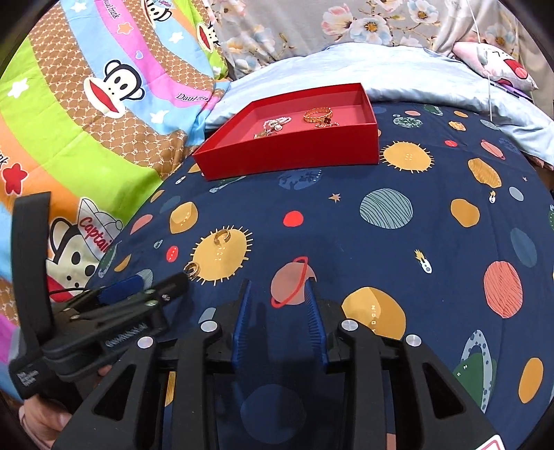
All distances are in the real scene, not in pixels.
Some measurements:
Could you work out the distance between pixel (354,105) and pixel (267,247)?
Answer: 35.4cm.
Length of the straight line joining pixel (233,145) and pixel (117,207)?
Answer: 25.1cm.
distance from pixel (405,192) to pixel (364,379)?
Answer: 17.9cm.
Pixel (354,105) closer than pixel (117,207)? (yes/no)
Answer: No.
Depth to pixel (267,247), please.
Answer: 18.7cm.
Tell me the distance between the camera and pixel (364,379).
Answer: 5.0cm.
